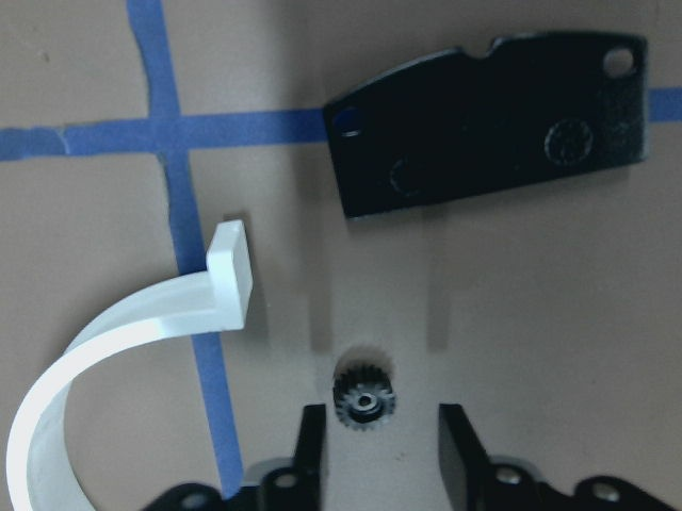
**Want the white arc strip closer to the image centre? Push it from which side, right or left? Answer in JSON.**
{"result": "left"}

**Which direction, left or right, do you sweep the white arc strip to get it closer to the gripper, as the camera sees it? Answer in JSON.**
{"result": "right"}

